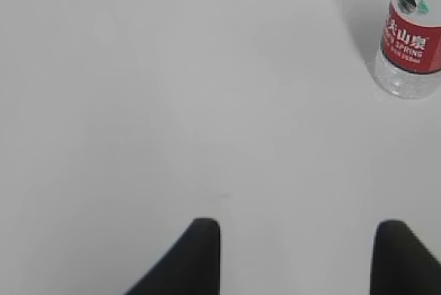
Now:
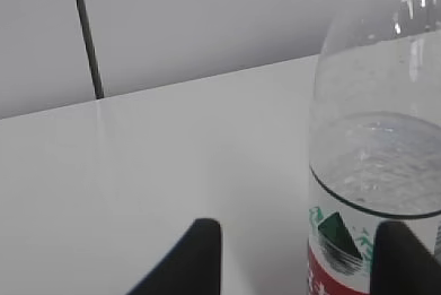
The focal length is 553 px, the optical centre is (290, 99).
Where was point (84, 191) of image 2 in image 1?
out of view
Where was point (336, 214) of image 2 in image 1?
out of view
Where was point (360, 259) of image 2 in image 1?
[415, 6]
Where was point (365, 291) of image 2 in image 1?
[414, 23]
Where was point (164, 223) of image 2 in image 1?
out of view
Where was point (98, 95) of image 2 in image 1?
out of view
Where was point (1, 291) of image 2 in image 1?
[216, 9]
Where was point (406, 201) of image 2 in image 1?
out of view
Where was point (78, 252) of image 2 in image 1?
out of view
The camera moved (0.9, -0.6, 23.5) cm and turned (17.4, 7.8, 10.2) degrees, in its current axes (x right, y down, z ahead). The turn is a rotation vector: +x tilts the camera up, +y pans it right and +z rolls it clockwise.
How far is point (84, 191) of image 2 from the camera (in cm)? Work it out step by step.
Match in image 1: out of view, so can't triangulate
Depth ≈ 38.6 cm
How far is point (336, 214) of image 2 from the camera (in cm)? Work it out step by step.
Match in image 1: out of view, so can't triangulate
Depth ≈ 19.0 cm
